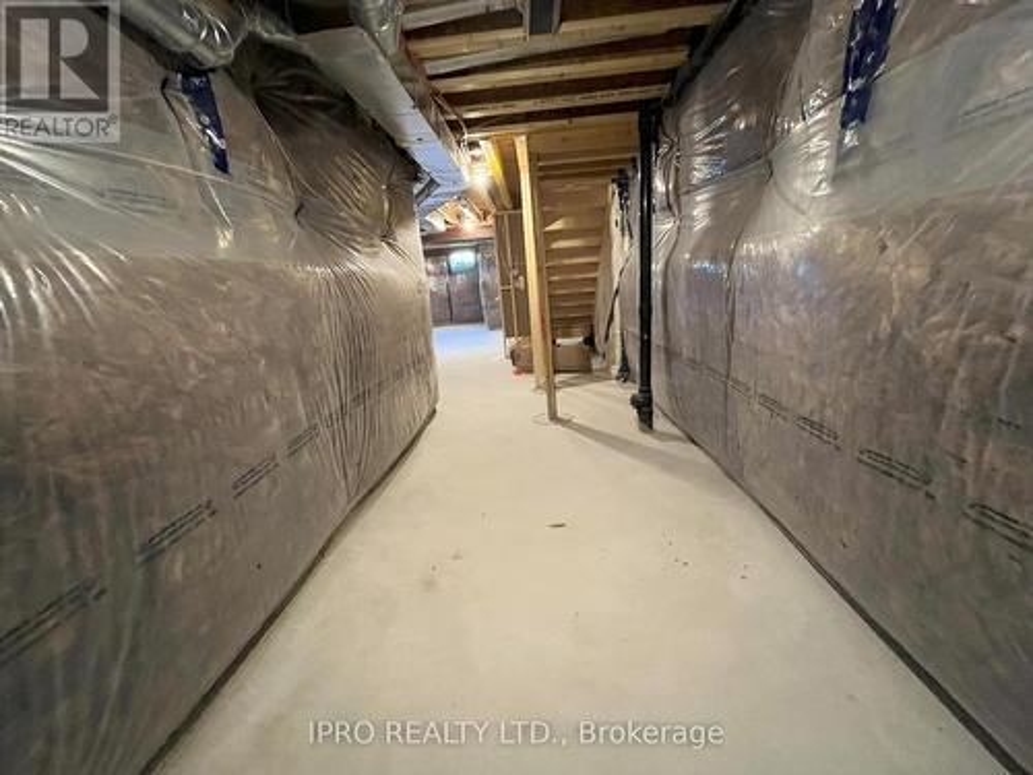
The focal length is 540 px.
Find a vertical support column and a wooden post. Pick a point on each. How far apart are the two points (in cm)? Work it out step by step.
Vertical support column: at (645, 265), depth ≈ 388.5 cm
Wooden post: at (536, 275), depth ≈ 425.5 cm
Offset across the image ≈ 77.0 cm
Depth offset = 425.5 - 388.5 = 37.0 cm
Straight-line distance = sqrt(offset across the image^2 + depth offset^2) = sqrt(77.0^2 + 37.0^2) = 85.4 cm
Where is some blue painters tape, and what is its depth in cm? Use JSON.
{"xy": [207, 114], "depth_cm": 212.0}
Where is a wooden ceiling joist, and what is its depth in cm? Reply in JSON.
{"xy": [565, 71], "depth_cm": 317.3}
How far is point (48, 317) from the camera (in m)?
1.510
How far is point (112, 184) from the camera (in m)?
1.764
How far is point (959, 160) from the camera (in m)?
1.638
